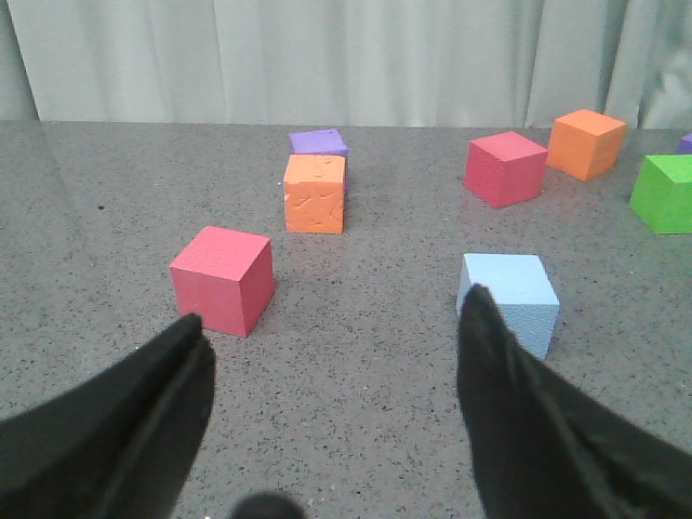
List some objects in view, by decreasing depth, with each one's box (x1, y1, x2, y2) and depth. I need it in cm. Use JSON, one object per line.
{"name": "orange cube", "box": [546, 109, 627, 181], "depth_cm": 62.8}
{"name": "purple cube", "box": [290, 129, 350, 194], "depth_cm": 60.1}
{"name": "red cube", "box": [463, 132, 547, 208], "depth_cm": 56.6}
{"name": "green cube", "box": [630, 155, 692, 234], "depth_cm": 54.1}
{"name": "orange cube", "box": [284, 155, 346, 234], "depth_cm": 52.4}
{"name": "red cube", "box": [170, 226, 275, 337], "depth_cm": 40.0}
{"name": "light blue cube", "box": [456, 253, 559, 360], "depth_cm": 38.9}

